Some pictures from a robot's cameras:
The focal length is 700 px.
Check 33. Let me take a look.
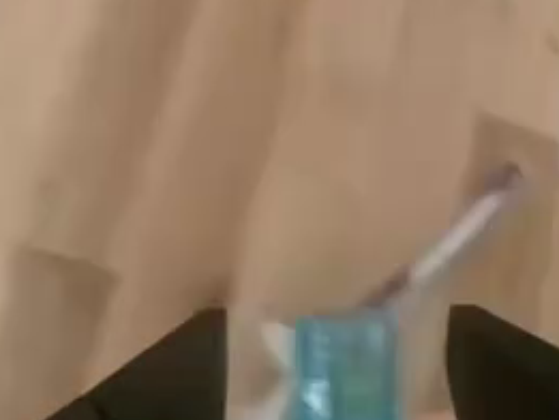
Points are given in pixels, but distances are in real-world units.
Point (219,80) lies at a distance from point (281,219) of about 6.3 centimeters.
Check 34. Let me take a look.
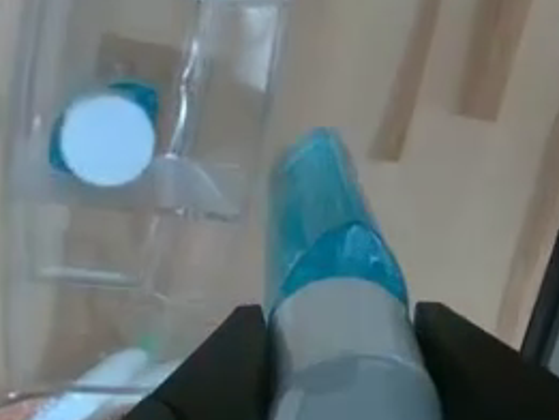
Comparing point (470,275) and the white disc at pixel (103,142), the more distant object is point (470,275).
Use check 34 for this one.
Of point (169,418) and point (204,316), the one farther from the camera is point (204,316).
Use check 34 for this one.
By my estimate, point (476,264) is 33.2 centimeters from the camera.
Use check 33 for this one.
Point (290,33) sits 29.8 centimeters from the camera.
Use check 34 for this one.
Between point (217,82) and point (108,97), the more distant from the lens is point (217,82).
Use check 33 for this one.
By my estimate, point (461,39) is 32.1 centimeters from the camera.
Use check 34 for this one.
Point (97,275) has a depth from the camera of 27.6 centimeters.
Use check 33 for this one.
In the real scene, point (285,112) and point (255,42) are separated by 3.3 centimeters, point to point.
